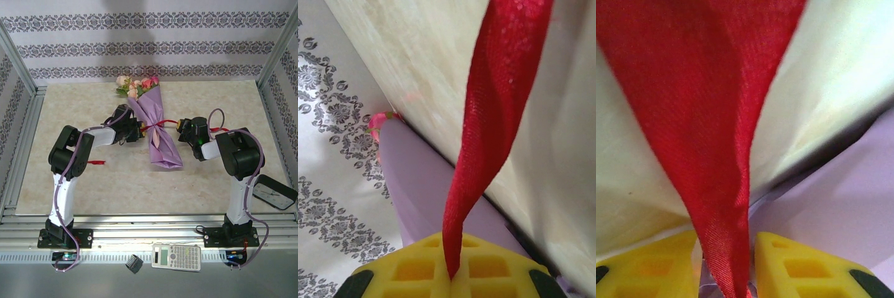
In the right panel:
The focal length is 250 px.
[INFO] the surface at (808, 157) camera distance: 10.3 centimetres
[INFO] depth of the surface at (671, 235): 8.7 centimetres
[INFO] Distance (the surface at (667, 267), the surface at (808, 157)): 6.6 centimetres
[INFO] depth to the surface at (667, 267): 6.9 centimetres
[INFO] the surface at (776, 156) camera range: 7.9 centimetres
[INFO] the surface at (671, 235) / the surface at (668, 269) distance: 1.9 centimetres
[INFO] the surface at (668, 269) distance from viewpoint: 6.8 centimetres
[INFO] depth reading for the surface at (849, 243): 7.5 centimetres
